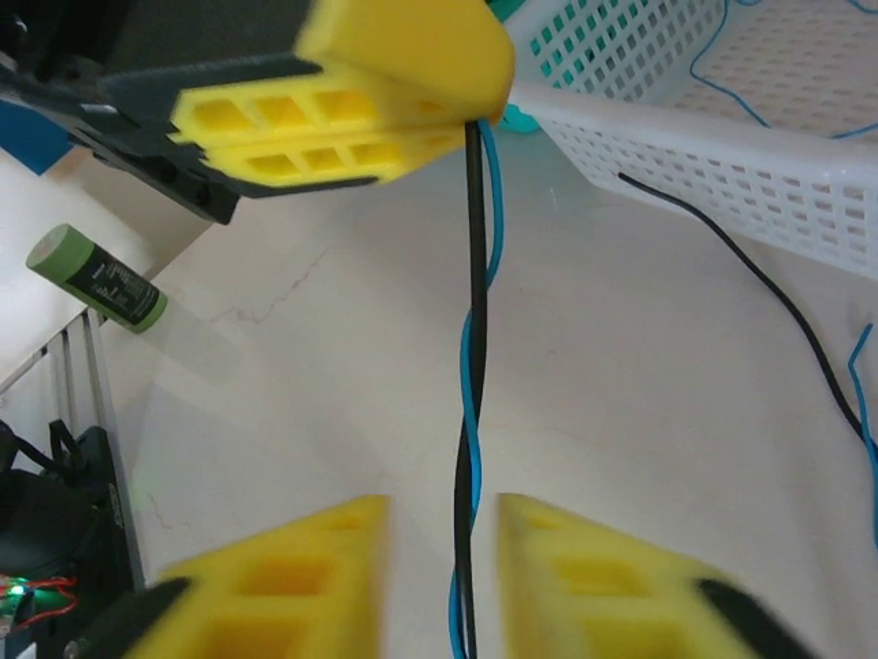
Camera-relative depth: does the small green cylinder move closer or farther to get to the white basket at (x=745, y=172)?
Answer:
closer
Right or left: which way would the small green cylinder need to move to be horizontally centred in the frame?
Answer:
right
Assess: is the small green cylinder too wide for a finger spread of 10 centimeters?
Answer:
nope
